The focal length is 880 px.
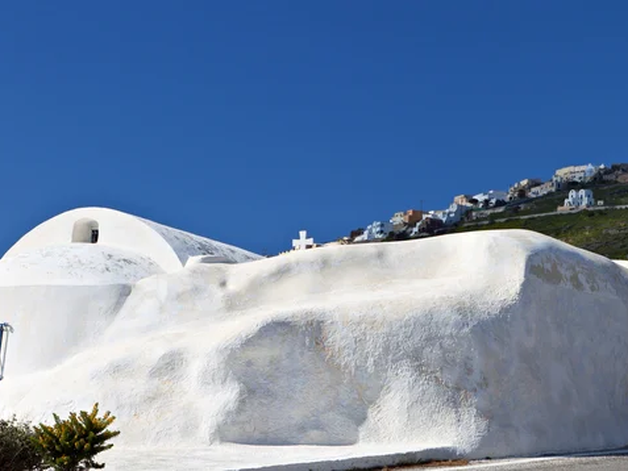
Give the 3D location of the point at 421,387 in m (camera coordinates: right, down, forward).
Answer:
(1.70, 2.40, 13.87)

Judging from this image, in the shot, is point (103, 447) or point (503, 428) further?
point (503, 428)

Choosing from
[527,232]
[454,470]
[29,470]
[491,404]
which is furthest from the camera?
[527,232]

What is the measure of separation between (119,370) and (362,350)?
412cm

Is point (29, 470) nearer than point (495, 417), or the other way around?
point (29, 470)

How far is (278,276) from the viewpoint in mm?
16393

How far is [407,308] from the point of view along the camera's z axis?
1445cm

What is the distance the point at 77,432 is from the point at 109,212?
506 inches

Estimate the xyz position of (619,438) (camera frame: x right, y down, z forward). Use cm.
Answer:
(553, 369, 1609)

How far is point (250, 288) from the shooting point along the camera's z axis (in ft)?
54.0

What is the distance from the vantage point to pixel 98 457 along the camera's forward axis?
39.2ft

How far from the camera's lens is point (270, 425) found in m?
13.6

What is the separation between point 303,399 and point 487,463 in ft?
9.90

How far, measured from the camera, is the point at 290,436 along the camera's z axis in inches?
538

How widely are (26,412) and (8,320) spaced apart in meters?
3.63

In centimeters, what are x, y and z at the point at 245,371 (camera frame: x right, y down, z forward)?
(-109, 216, 1388)

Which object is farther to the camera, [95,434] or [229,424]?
[229,424]

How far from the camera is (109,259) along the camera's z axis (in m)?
19.0

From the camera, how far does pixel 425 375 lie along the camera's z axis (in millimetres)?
13946

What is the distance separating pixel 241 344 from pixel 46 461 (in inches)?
200

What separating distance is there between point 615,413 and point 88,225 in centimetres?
1348

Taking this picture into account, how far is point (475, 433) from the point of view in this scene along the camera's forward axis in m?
13.5

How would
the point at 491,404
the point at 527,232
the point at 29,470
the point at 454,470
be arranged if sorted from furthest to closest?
1. the point at 527,232
2. the point at 491,404
3. the point at 454,470
4. the point at 29,470
